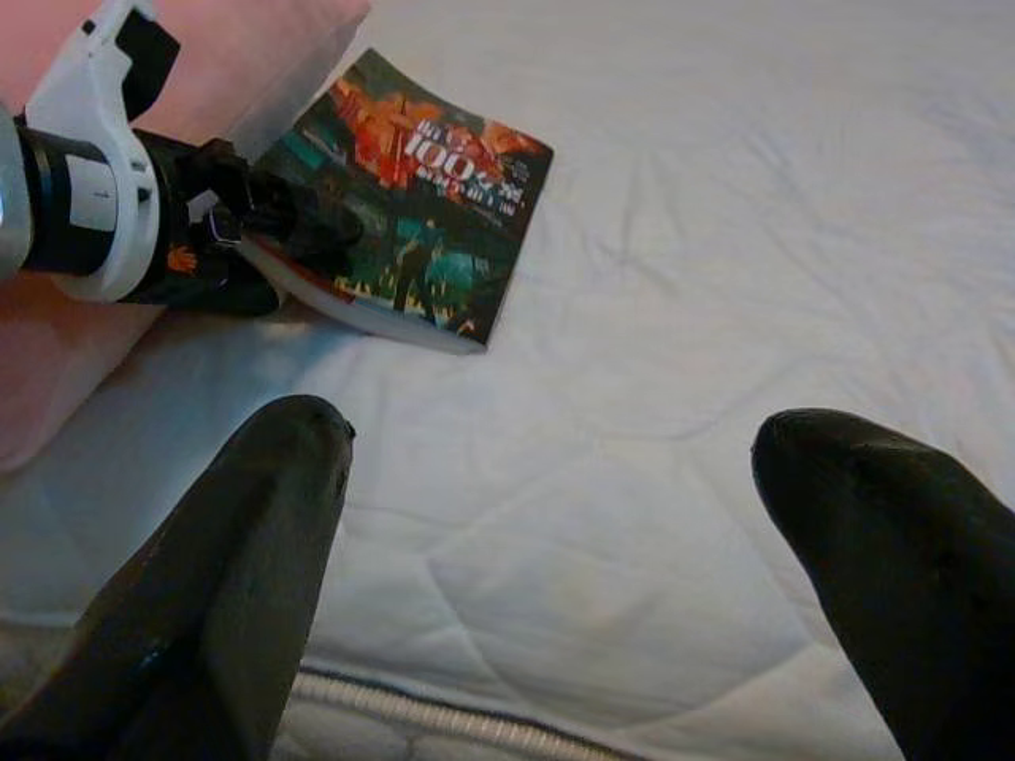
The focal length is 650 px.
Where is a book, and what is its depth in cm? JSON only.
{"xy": [441, 183], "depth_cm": 39.7}
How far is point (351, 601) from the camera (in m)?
0.282
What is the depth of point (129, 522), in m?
0.297
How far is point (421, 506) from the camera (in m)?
0.288
